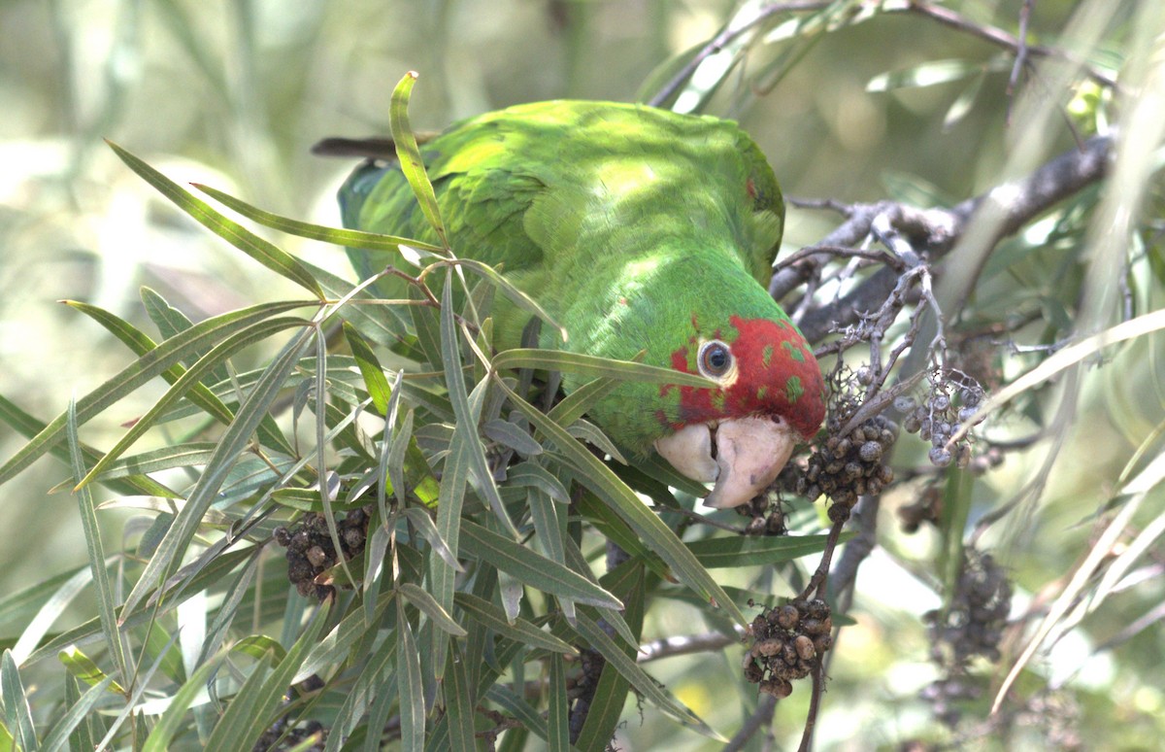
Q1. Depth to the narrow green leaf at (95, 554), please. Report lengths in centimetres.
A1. That's 36.4 cm.

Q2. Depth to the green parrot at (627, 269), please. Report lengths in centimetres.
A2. That's 45.6 cm.

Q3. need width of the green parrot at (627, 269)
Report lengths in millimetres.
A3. Somewhere near 90 mm.

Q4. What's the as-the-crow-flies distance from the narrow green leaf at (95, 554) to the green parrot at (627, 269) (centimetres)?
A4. It comes to 16.6 cm.

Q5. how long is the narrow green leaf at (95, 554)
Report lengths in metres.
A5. It measures roughly 0.063 m.

